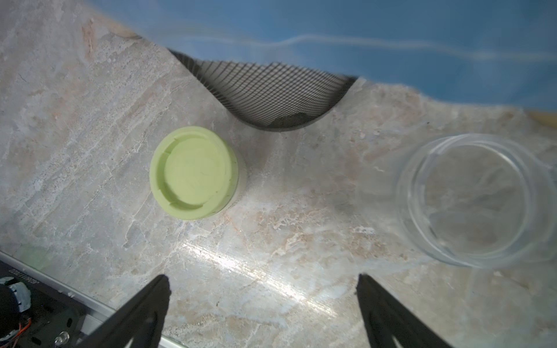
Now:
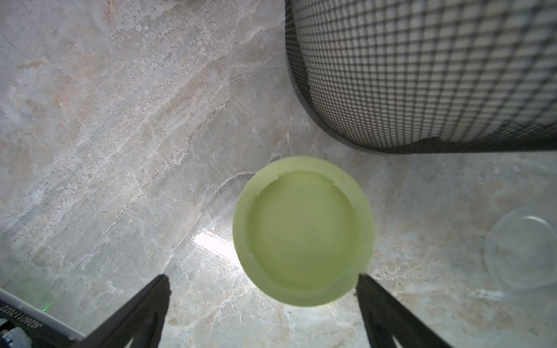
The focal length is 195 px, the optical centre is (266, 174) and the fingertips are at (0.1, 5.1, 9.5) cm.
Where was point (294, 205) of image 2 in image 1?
[189, 158]
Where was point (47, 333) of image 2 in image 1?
[42, 287]
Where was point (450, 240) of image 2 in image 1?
[333, 191]
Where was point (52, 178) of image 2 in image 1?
[49, 170]
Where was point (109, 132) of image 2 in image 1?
[89, 134]
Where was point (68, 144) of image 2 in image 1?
[60, 145]
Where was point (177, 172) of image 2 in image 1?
[136, 158]
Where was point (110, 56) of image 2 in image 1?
[90, 81]
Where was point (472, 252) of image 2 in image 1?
[350, 198]
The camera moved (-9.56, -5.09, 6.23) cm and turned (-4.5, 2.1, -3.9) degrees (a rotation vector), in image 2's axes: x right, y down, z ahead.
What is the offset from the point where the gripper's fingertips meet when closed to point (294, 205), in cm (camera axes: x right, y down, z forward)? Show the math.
Same point in image 1: (189, 158)
Lens distortion: small
With the camera's turn undone = (189, 158) rotated by (4.5, -2.1, 3.9) degrees = (182, 136)
Shift in x = 182 - 294 = -112 px
Pixels from centre = 182 - 266 = -84 px
Depth = (focal length * move right - pixels from centre * move ahead) / shift = (195 * (-9.56) - (-84) * 6.23) / (-112) = (-1864.2 - (-523.32)) / (-112) = -1340.88 / (-112) = 12.0 cm
Right of the camera = (x - centre x) * depth / focal length = (294 - 266) * 12.0 / 195 = 1.7 cm
Down from the camera = (y - centre y) * depth / focal length = (205 - 174) * 12.0 / 195 = 1.9 cm
From the fingertips = (right, down, depth) - fingertips = (1.7, 1.9, 12.0) - (0.1, 5.1, 9.5) = (1.6, -3.2, 2.5) cm
If I closed now, would that point be between the fingertips? no
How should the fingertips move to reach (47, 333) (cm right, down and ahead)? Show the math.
Same point in image 1: (42, 287)
Lens distortion: small
With the camera's turn undone = (42, 287) rotated by (4.5, -2.1, 3.9) degrees = (27, 256)
Shift in y = 256 - 333 = -77 px
Pixels from centre = 256 - 174 = 82 px
Depth = (focal length * move down - pixels from centre * move ahead) / shift = (195 * (-5.09) - 82 * 6.23) / (-77) = (-992.55 - 510.86) / (-77) = -1503.41 / (-77) = 19.5 cm
Right of the camera ≈ -22.0 cm
Down from the camera ≈ 15.0 cm
From the fingertips = (right, down, depth) - fingertips = (-22.0, 15.0, 19.5) - (0.1, 5.1, 9.5) = (-22.1, 9.9, 10.0) cm
If I closed now, would that point be between the fingertips? no
